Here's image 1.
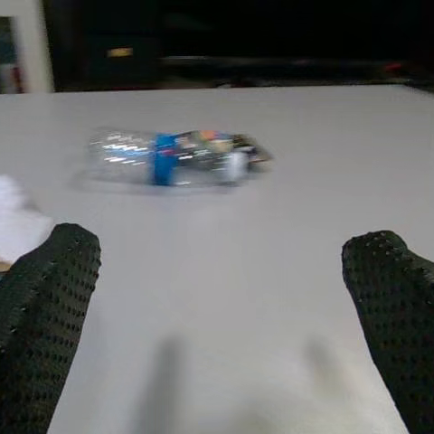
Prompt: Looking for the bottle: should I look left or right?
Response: left

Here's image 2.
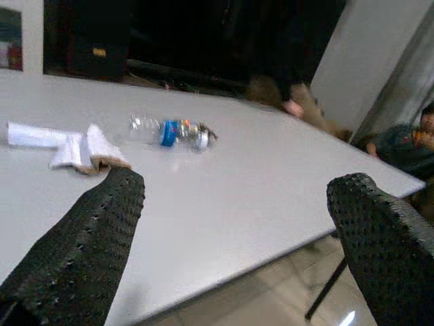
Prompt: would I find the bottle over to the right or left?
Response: left

